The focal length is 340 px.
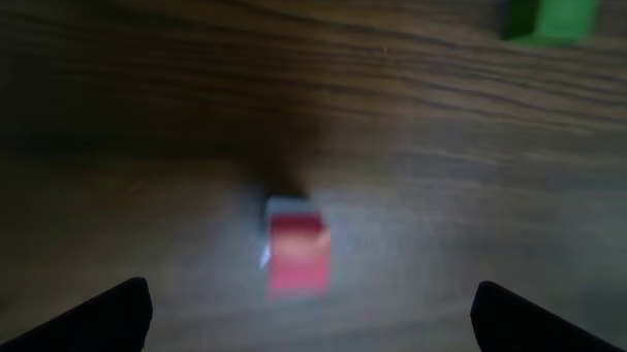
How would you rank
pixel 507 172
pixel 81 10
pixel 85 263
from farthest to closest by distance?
pixel 507 172, pixel 85 263, pixel 81 10

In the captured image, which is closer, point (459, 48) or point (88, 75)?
point (88, 75)

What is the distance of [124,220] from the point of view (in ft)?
0.58

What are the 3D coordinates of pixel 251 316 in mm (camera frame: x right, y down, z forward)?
(-37, 84, 198)

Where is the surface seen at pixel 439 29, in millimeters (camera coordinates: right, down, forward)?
(67, -78, 178)

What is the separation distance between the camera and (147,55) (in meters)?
0.16

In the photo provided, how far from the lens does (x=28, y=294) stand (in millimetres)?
178

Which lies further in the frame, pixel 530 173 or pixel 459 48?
pixel 530 173

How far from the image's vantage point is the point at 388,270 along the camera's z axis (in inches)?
8.03

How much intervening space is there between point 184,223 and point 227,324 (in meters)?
0.07

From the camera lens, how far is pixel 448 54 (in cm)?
18.2

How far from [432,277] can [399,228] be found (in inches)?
1.59

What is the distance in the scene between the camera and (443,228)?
0.20 metres

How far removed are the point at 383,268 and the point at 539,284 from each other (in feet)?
0.36

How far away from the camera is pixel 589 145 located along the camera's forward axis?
0.671 ft

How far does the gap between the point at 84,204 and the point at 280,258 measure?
0.11 meters

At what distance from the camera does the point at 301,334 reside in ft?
0.67
